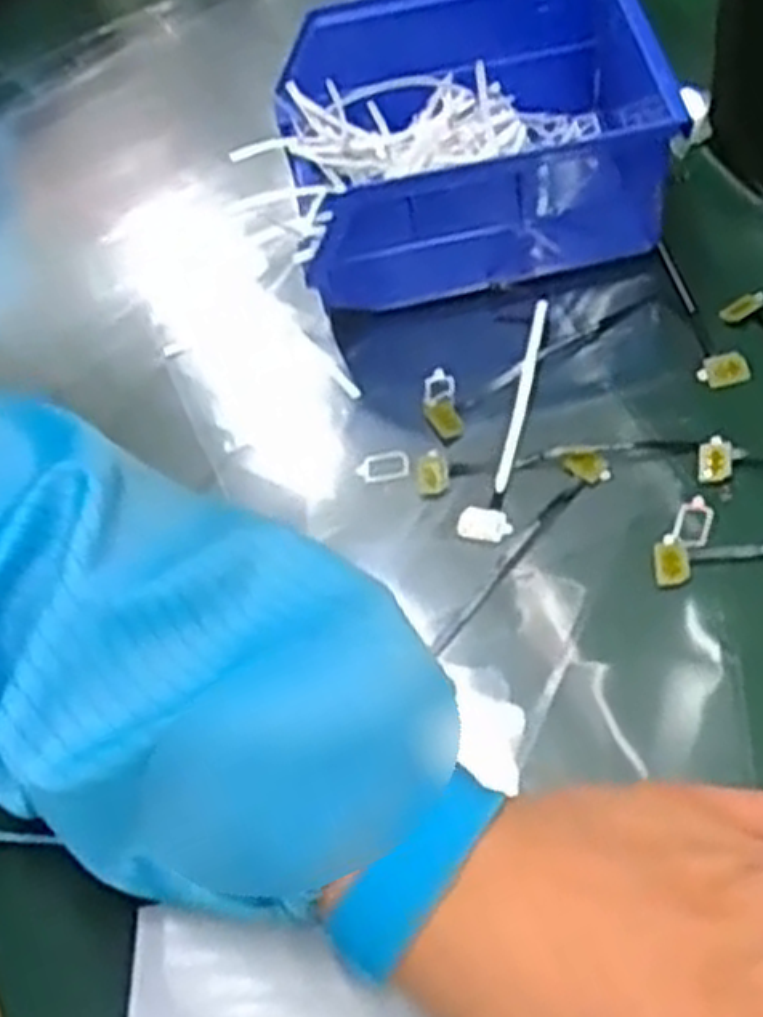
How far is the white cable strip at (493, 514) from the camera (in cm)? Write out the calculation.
Edges: (548, 303), (464, 539)
Real size: about 8.8 cm
Size in pixels = sqrt((548 - 464)^2 + (539 - 303)^2) = 251 px
Focal length: about 1180 px
Distance from the camera = focal length * real size / size in pixels = 1180 * 8.8 / 251 = 41.4 cm
